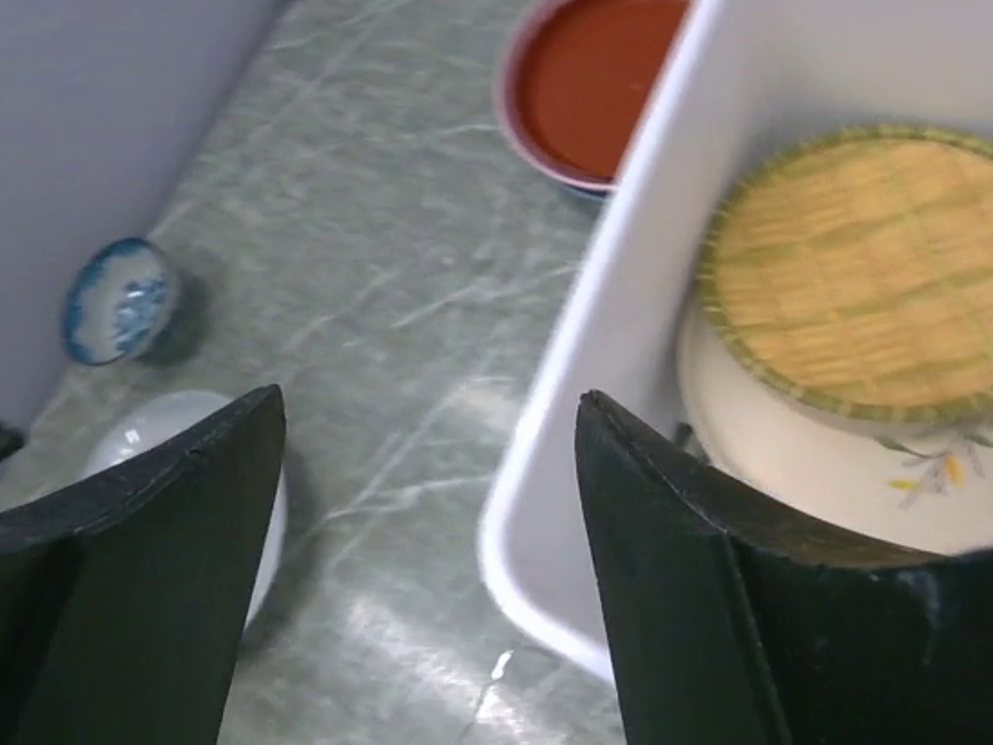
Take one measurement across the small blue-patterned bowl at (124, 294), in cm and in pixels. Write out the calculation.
True span ≈ 11.7 cm
Edges: (81, 362), (156, 249)
Span in pixels = sqrt((156 - 81)^2 + (362 - 249)^2) = 136 px
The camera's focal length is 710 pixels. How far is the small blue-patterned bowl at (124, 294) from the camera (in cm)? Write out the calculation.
Distance = focal length * true span / span in pixels = 710 * 11.7 / 136 = 61.1 cm
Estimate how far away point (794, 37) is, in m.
0.372
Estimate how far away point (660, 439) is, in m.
0.112
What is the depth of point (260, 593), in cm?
49.2
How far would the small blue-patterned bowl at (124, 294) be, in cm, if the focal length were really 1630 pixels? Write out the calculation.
Distance = focal length * true span / span in pixels = 1630 * 11.7 / 136 = 140.2 cm
